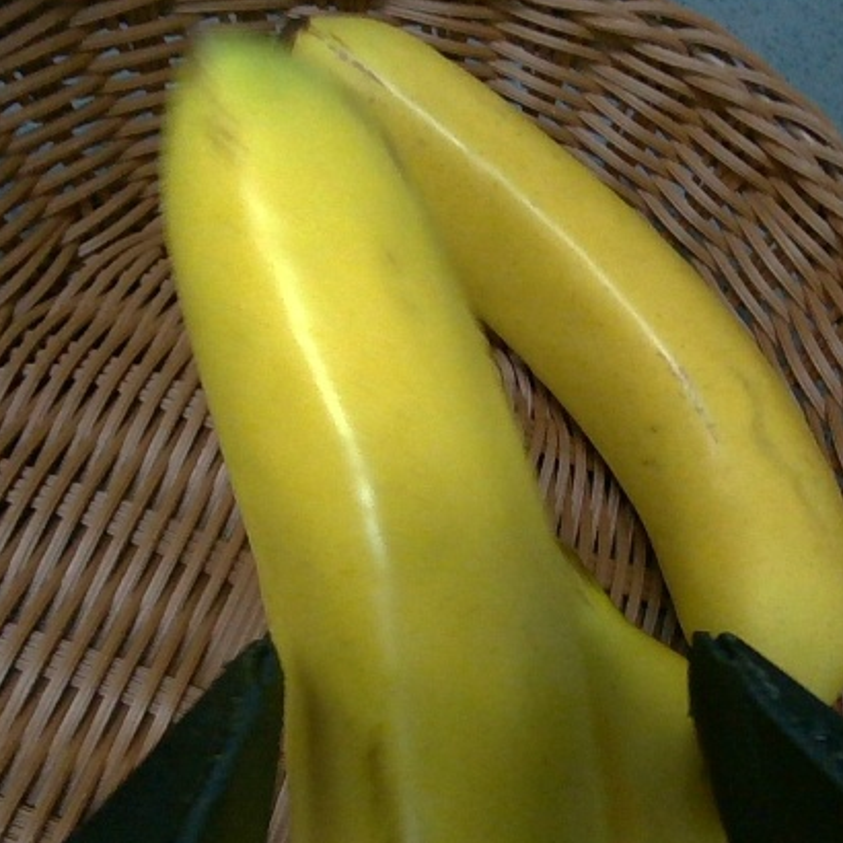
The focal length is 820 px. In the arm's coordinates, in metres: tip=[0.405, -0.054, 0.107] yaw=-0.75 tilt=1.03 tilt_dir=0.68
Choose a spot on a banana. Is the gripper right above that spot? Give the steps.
Banana: at (373, 566)
Where the gripper would land: (456, 656)
Gap right in the picture ≈ -0.011 m
Gap up in the picture ≈ 0.010 m
Picture right, in the arm's axes = (cos(yaw), sin(yaw)) = (cos(-0.75), sin(-0.75)) = (0.732, -0.682)
Picture up, in the arm's axes = (-sin(yaw), cos(yaw)) = (0.682, 0.732)
Move = gap right × picture right + gap up × picture up = -0.011 × (0.732, -0.682) + 0.010 × (0.682, 0.732) = (-0.001, 0.015) m
New position = tip + move = (0.405, -0.054) + (-0.001, 0.015) = (0.404, -0.039) m
Distance to move = √((-0.001)² + 0.015²) = 0.015 m
Lined up (within 0.02 m)? 0.015 < 0.02, so yes
